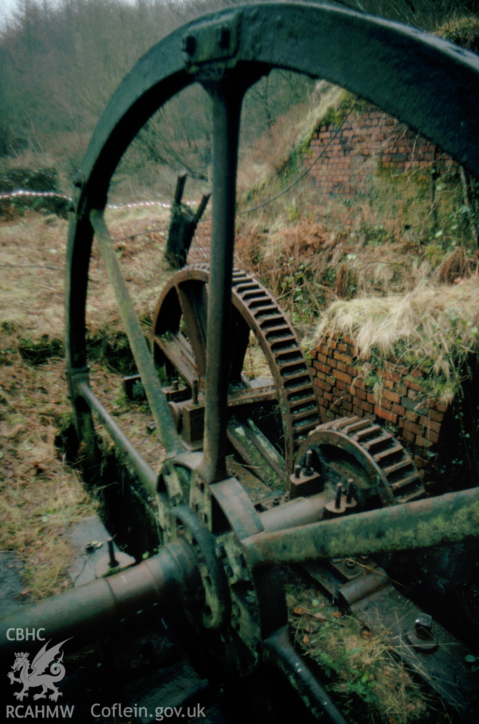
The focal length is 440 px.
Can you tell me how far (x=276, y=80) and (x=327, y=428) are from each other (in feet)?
49.7

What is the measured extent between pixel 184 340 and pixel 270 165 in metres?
6.35

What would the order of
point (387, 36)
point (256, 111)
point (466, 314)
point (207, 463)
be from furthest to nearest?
point (256, 111), point (466, 314), point (207, 463), point (387, 36)

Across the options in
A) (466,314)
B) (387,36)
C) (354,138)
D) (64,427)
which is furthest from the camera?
(354,138)

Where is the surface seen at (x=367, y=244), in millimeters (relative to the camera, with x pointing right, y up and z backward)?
(2035, 1874, -6961)

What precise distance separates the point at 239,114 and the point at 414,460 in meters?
3.30

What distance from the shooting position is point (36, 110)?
18.5m

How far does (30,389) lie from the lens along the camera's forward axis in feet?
15.6

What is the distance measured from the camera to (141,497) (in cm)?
400

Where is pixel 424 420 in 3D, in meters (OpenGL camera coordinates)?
(1.53, -0.48, -3.59)

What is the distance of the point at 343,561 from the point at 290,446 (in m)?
0.90

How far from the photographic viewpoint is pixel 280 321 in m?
3.74

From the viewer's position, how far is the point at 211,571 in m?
1.57

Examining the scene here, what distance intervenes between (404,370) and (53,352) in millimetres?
4090

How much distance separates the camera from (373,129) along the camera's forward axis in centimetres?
711

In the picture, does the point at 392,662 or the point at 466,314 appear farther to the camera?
the point at 466,314

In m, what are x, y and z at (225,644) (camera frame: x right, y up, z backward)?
(-0.05, -1.11, -1.72)

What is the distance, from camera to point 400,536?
956 millimetres

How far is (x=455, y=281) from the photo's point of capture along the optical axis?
4766mm

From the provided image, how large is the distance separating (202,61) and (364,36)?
1.86 feet

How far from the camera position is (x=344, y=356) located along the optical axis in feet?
14.1

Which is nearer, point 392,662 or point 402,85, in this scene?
point 402,85

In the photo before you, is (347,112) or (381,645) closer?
(381,645)
